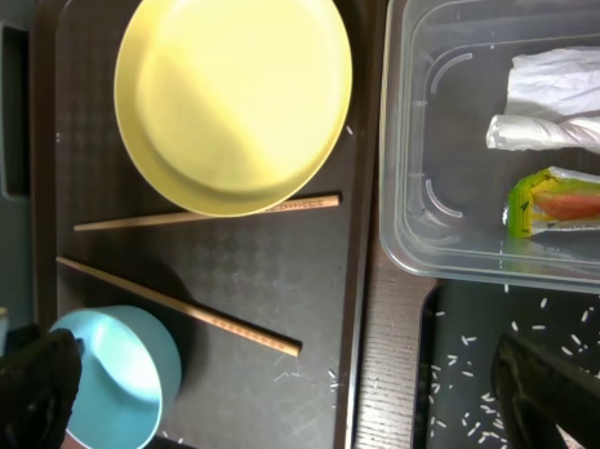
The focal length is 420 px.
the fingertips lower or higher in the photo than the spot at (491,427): higher
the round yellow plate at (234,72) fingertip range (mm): 257
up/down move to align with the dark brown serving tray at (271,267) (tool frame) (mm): down by 96
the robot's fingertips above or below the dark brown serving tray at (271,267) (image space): below
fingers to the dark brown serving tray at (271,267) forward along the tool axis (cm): 19.9
